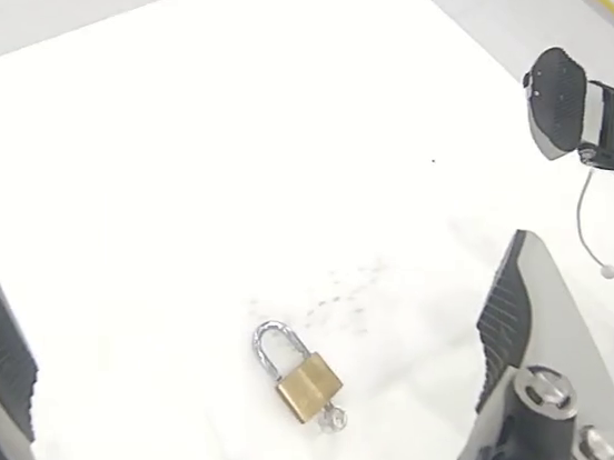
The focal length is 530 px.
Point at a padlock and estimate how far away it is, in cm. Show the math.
Location: (313, 383)
Endpoints: (259, 325), (341, 427)
Span in the image = √((341 − 259)² + (427 − 325)²) = 131 px
Physical span ≈ 9.8 cm
Depth = focal length × physical span / span in the image = 530 × 9.8 / 131 = 39.6 cm
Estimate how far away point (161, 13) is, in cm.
55.1
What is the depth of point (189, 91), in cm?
51.1
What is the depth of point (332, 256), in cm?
47.4
